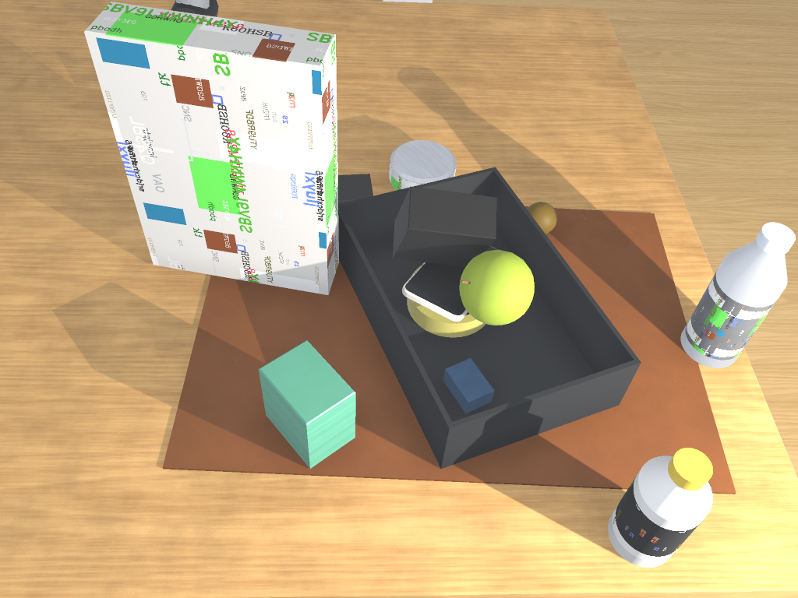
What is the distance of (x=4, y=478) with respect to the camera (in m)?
0.669

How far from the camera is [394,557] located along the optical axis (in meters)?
0.640

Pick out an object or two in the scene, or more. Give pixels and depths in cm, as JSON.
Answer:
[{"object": "ball", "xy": [544, 216], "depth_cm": 87.6}, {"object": "box", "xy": [443, 226], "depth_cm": 71.4}]

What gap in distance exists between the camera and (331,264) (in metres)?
0.811

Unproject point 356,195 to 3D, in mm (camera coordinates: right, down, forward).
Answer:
(-51, -125, 889)

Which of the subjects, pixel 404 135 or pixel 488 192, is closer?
pixel 488 192

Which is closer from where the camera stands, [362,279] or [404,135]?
[362,279]

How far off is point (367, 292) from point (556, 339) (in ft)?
0.693

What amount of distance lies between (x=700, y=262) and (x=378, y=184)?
41.0 cm

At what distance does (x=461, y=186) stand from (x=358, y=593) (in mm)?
464

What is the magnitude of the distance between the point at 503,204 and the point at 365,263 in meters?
0.203

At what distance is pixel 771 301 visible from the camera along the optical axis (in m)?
0.707

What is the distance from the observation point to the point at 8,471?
2.208 ft

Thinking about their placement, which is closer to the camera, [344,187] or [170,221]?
[170,221]

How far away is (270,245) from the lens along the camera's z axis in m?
0.779

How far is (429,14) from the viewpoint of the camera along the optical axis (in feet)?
4.068

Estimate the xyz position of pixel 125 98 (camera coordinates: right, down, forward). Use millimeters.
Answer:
(-247, -181, 666)

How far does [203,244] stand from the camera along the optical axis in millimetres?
798
